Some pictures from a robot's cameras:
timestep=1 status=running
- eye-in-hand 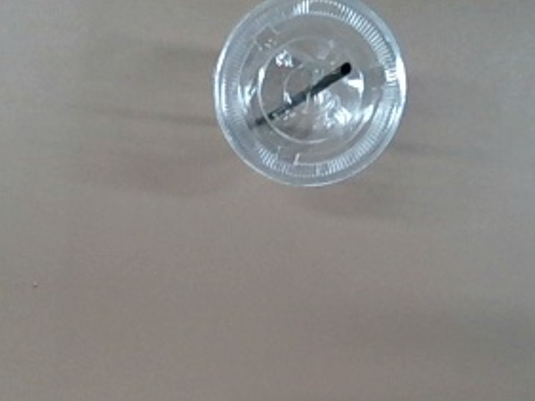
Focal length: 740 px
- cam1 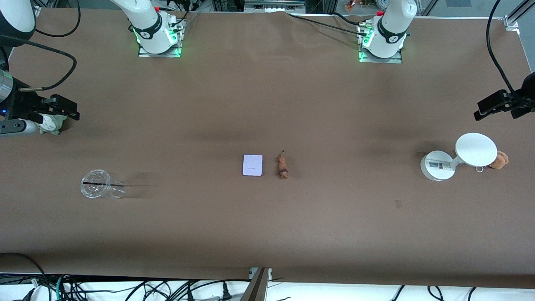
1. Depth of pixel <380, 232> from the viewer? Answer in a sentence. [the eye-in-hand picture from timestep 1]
In camera coordinates, pixel <380, 232> has a depth of 54.1 centimetres.
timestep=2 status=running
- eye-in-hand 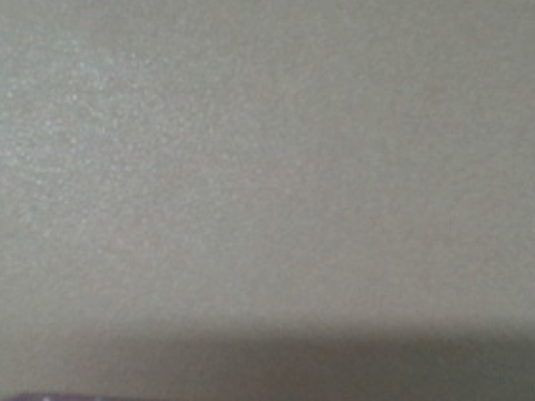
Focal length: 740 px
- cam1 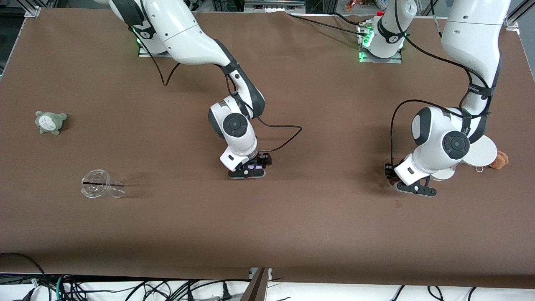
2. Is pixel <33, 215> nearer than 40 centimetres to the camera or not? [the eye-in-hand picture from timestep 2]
yes
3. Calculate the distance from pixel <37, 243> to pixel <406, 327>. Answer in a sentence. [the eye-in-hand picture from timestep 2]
A straight line from pixel <37, 243> to pixel <406, 327> would be 7.7 centimetres long.
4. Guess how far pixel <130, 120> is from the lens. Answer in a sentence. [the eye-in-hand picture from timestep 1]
From where the picture was taken, pixel <130, 120> is about 52.1 centimetres away.
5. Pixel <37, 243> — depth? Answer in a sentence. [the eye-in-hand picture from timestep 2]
The depth of pixel <37, 243> is 15.0 centimetres.
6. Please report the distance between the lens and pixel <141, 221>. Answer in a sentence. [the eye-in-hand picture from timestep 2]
From where the picture was taken, pixel <141, 221> is about 15.0 centimetres away.
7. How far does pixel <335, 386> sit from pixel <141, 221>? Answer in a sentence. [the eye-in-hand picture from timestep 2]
The distance of pixel <141, 221> from pixel <335, 386> is about 5.2 centimetres.
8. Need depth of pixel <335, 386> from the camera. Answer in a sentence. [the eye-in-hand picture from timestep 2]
Pixel <335, 386> lies at roughly 14.7 centimetres from the camera.
